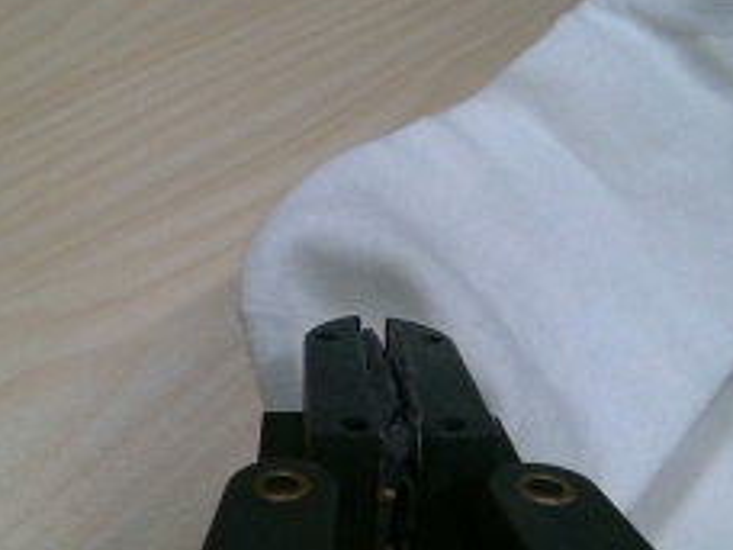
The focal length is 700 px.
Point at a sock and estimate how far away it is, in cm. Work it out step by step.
Pixel: (586, 223)
Endpoints: (498, 74), (709, 397)
Apparent size = √((709 − 498)² + (397 − 74)²) = 386 px
True size ≈ 8.2 cm
Depth = focal length × true size / apparent size = 700 × 8.2 / 386 = 14.9 cm
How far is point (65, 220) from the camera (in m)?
0.18
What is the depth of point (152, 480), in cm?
15.1
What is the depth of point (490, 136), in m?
0.14
